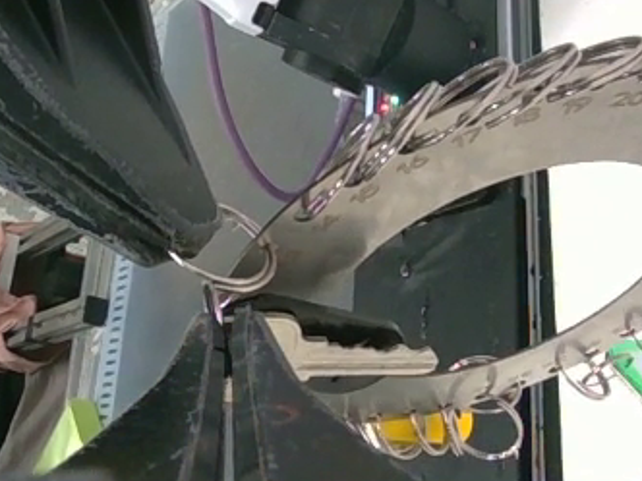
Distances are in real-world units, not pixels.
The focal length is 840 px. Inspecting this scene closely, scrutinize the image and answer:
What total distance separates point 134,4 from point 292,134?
20.43 inches

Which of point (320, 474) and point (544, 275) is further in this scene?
point (544, 275)

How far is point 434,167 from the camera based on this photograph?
156mm

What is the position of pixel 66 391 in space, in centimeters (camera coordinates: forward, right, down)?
(92.3, -28.9, 17.1)

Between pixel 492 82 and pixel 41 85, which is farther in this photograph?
pixel 492 82

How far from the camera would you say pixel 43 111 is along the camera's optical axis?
5.01 inches

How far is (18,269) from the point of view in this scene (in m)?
1.042

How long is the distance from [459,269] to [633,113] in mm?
332

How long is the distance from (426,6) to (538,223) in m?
0.146

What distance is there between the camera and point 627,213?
1.386 feet

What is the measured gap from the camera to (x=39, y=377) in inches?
40.19

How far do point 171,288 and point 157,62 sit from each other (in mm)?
619

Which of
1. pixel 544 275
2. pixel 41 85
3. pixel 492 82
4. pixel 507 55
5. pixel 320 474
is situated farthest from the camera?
pixel 507 55

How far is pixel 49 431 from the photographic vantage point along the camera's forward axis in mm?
940

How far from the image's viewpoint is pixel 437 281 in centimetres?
50.3

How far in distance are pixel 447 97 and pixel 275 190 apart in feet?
1.700

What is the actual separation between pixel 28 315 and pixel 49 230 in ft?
0.350

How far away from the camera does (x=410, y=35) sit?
49.3 centimetres

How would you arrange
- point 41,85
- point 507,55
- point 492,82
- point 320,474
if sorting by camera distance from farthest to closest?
point 507,55 → point 492,82 → point 41,85 → point 320,474

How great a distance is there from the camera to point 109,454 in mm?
82

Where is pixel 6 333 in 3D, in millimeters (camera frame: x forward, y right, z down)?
(1000, -390, 115)

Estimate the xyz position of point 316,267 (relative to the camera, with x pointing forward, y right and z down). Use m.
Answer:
(0.163, -0.001, 0.005)

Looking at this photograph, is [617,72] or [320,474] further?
[617,72]
